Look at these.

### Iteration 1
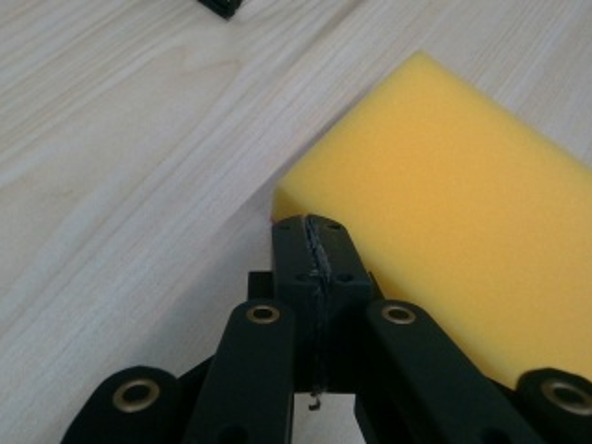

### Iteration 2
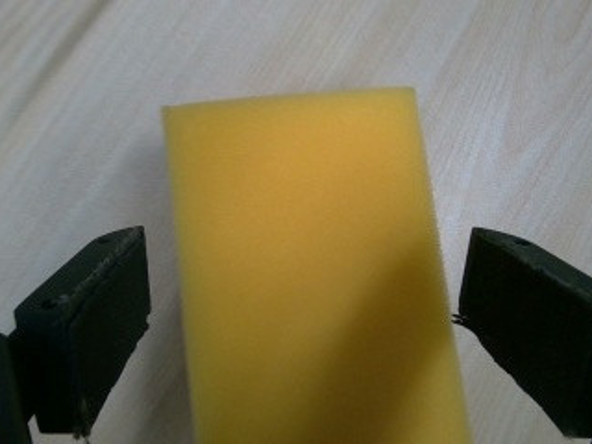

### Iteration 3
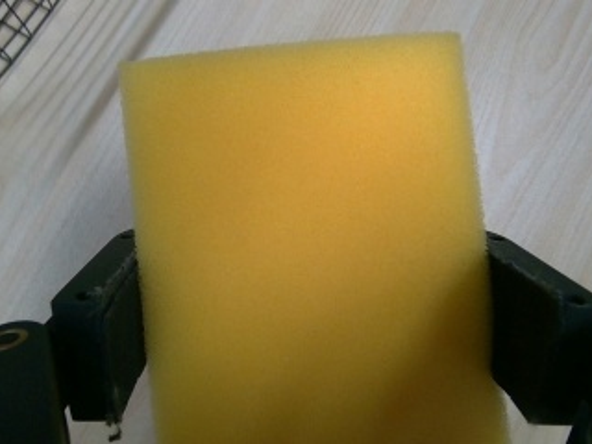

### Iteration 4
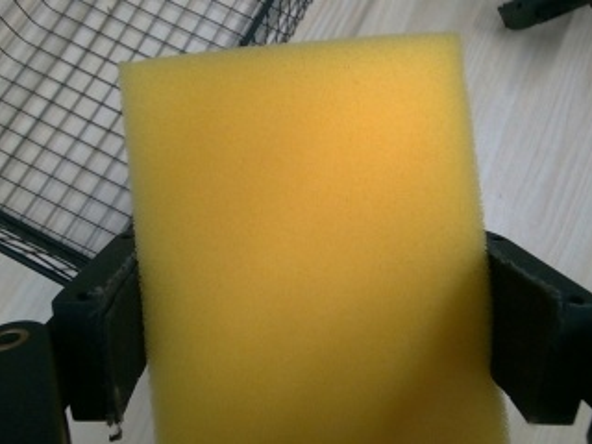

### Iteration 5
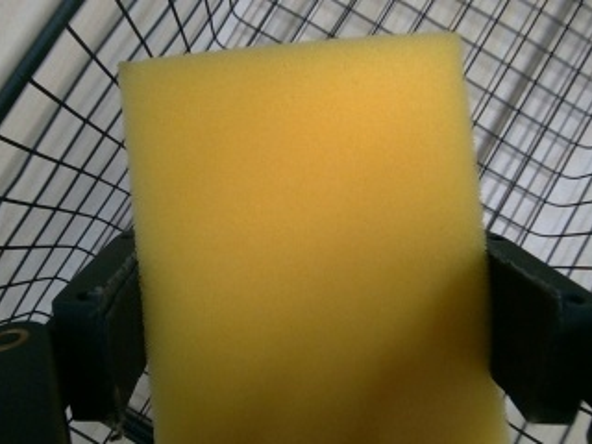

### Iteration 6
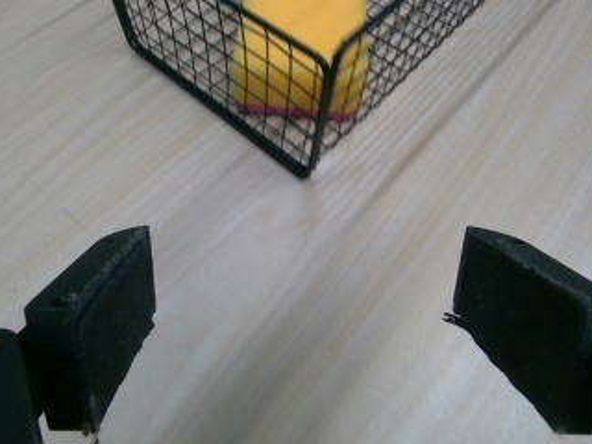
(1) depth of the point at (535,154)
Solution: 9 inches.
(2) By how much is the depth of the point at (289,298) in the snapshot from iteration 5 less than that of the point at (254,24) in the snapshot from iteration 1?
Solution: 4 inches.
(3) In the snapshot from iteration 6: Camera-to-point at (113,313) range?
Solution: 3 inches.
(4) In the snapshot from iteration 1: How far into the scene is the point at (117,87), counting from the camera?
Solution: 6 inches.
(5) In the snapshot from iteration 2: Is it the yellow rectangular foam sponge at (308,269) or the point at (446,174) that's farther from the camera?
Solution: The point at (446,174).
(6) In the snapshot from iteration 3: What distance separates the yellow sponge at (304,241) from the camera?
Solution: 3 inches.
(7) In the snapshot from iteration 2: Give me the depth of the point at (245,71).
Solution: 5 inches.
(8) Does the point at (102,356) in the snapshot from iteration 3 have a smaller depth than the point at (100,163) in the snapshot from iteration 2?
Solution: Yes.
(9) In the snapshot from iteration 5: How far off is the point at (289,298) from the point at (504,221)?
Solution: 5 inches.
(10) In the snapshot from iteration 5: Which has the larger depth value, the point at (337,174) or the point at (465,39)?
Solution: The point at (465,39).
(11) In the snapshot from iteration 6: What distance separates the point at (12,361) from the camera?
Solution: 2 inches.
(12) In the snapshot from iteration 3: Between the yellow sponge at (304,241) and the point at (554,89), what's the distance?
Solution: 7 inches.
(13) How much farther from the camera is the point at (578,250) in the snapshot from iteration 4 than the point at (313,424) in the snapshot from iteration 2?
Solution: 6 inches.
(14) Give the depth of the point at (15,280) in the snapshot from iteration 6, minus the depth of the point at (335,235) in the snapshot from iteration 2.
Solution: 3 inches.
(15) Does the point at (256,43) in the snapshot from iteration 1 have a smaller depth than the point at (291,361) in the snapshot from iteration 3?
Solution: No.
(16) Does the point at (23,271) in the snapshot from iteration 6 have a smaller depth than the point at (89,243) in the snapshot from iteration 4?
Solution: Yes.
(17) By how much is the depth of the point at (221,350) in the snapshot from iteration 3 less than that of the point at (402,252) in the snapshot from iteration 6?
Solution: 5 inches.
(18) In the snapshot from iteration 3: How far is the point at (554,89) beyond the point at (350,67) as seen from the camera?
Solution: 4 inches.
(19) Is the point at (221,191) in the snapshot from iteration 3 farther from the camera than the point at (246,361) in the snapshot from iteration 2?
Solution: No.
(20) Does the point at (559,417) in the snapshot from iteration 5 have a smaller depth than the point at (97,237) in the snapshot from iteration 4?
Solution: Yes.
